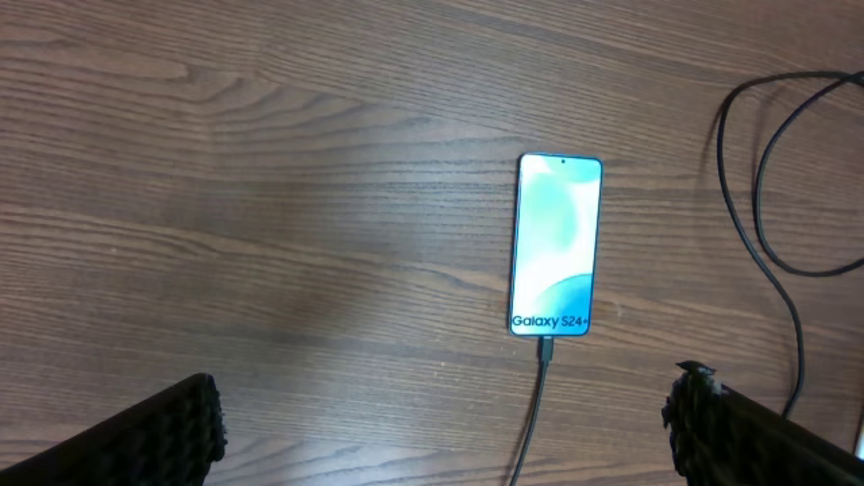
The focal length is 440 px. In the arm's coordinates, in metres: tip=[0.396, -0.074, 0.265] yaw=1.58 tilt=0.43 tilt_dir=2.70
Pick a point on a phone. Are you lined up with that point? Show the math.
Phone: pixel (554, 243)
Spot straight below the gripper: (367, 260)
Offset right in the picture ≈ 0.158 m
Offset up in the picture ≈ 0.014 m
Picture right, in the arm's axes = (cos(yaw), sin(yaw)) = (cos(1.58), sin(1.58)) = (-0.009, 1.000)
Picture up, in the arm's axes = (-sin(yaw), cos(yaw)) = (-1.000, -0.009)
Move = offset right × picture right + offset up × picture up = 0.158 × (-0.009, 1.000) + 0.014 × (-1.000, -0.009) = (-0.015, 0.158) m
Goal = tip + move = (0.396, -0.074) + (-0.015, 0.158) = (0.381, 0.084) m
Length of the move = √((-0.015)² + 0.158²) = 0.159 m
Lined up (within 0.02 m)? 0.159 ≥ 0.02, so no
